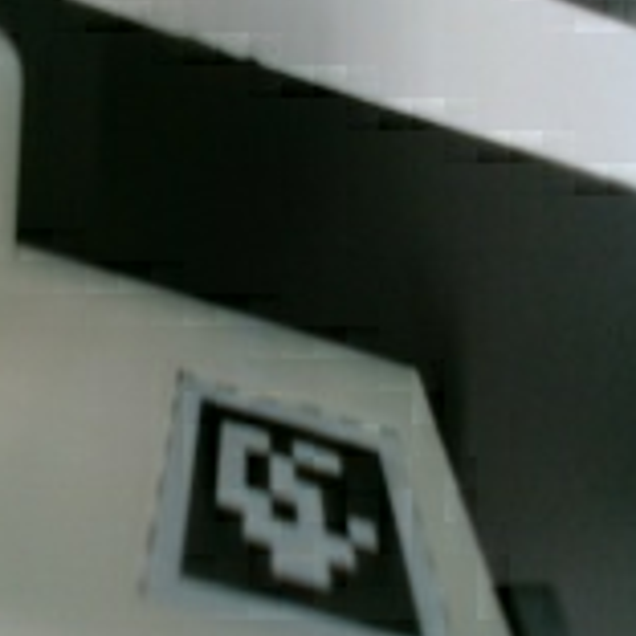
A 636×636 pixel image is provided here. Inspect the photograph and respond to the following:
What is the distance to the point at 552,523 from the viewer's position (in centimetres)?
9.5

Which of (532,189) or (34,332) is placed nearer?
(34,332)

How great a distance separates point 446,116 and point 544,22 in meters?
0.013

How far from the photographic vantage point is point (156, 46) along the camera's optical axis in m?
0.077

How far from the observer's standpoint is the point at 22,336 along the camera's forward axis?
0.062 metres

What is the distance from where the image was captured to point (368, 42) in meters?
0.078

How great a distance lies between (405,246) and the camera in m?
0.085

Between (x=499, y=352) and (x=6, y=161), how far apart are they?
63 mm

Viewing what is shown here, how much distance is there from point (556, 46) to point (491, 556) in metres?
0.041

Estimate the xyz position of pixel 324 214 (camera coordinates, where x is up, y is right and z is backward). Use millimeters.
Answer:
(8, 1, -83)

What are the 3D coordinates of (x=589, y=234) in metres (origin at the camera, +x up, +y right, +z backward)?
(0.006, 0.036, -0.087)

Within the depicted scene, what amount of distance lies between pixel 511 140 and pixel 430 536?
0.115 ft

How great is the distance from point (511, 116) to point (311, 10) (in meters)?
0.026

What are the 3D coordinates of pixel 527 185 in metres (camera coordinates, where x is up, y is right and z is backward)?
(0.010, 0.027, -0.085)

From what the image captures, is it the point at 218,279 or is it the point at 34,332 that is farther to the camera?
the point at 218,279

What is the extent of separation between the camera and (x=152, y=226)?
3.22 inches

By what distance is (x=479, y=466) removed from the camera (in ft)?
0.303

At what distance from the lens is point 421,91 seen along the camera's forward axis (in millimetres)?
80

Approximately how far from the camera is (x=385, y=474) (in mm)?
66
